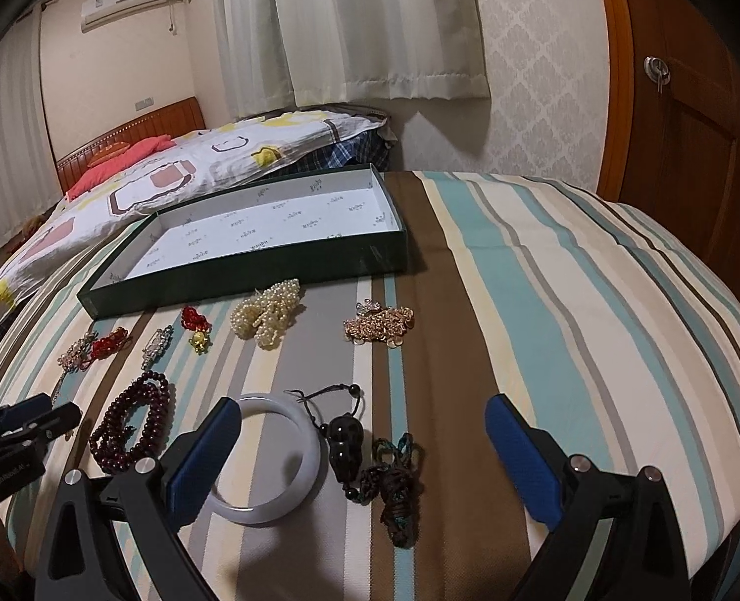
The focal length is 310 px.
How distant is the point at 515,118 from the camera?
0.651 m

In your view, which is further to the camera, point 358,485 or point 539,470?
point 358,485

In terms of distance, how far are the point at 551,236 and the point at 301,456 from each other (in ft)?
0.977

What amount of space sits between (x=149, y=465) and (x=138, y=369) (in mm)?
160

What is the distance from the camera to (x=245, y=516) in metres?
0.098

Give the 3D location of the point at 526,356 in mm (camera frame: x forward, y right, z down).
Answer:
(160, 92, 32)

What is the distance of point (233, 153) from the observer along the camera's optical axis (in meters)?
0.733

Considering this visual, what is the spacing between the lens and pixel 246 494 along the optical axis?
0.361ft

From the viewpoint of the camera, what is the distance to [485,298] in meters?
0.202

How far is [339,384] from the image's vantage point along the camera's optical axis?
15.9cm

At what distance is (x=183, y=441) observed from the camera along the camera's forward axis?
0.072 metres

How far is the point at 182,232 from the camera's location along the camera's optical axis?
0.355m

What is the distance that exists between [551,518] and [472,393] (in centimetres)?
9.3

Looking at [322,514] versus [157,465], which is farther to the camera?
[322,514]

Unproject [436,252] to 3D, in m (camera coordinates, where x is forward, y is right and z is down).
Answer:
(0.252, 0.057, -0.041)

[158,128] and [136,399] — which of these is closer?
[136,399]

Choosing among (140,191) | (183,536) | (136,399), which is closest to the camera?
(183,536)

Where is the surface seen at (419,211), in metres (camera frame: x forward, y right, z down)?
(0.317, 0.053, -0.096)

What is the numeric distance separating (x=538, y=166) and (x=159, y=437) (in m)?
0.925

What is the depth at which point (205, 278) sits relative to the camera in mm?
216

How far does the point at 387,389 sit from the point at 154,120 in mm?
2876

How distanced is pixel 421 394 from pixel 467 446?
0.122 ft

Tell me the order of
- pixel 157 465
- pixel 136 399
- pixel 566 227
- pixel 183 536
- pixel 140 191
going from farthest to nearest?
pixel 140 191, pixel 566 227, pixel 136 399, pixel 183 536, pixel 157 465
